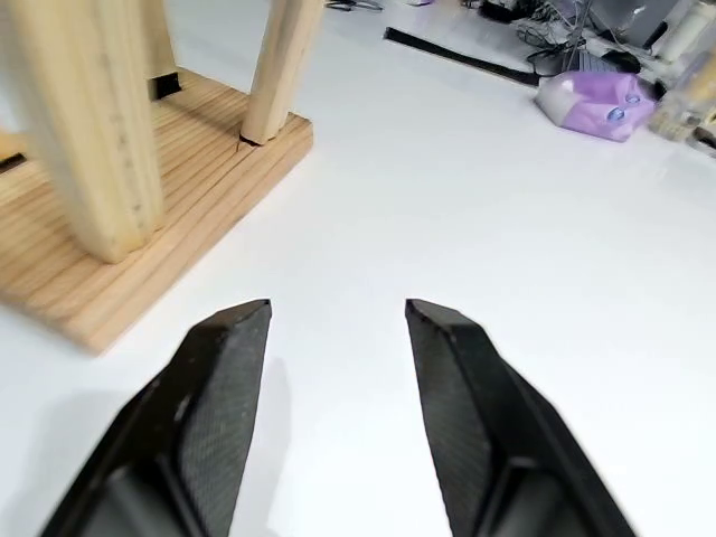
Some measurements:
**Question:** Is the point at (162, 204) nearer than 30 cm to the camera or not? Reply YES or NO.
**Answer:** YES

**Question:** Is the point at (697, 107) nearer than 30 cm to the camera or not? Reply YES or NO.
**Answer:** NO

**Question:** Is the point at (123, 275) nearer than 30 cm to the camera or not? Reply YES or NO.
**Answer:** YES

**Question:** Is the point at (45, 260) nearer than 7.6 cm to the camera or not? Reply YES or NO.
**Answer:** NO

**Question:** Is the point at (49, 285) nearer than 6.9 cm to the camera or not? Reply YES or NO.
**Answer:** NO

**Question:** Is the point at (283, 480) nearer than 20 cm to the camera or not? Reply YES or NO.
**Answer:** YES

